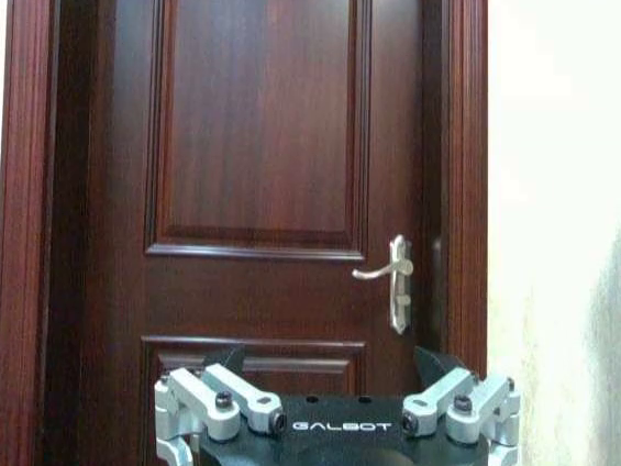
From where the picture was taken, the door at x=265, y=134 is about 737 millimetres away.
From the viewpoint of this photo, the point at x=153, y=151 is 725 millimetres away.
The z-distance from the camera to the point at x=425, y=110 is 735 millimetres.
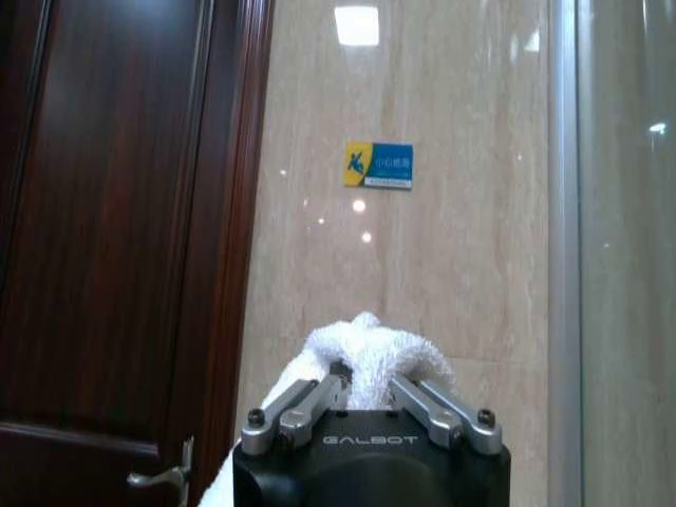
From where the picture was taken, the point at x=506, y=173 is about 589 millimetres away.
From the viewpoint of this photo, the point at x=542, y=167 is 582 millimetres away.
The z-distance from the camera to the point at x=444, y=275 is 579 millimetres.
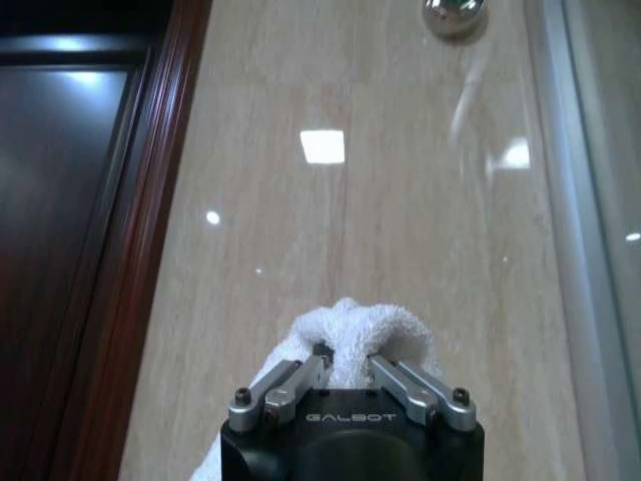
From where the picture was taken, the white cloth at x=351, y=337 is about 176 millimetres away.
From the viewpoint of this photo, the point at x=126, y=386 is 404 millimetres away.
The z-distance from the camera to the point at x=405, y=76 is 474 millimetres.
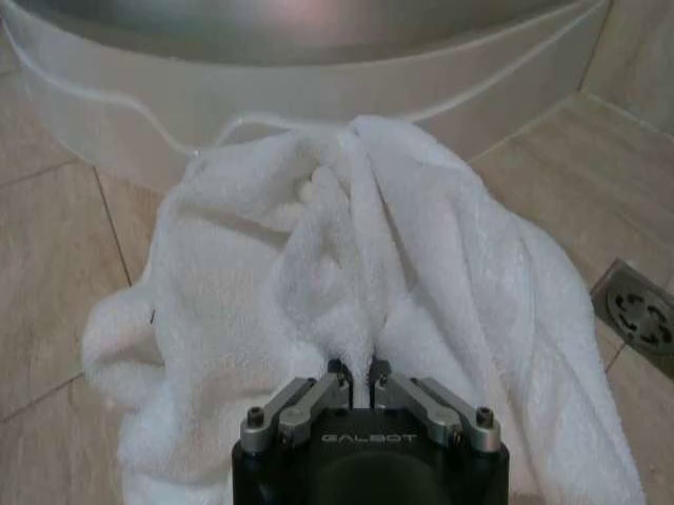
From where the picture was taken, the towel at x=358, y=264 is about 201 millimetres away.
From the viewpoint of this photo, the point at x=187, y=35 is 402 millimetres away.
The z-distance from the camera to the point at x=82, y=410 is 329 millimetres.
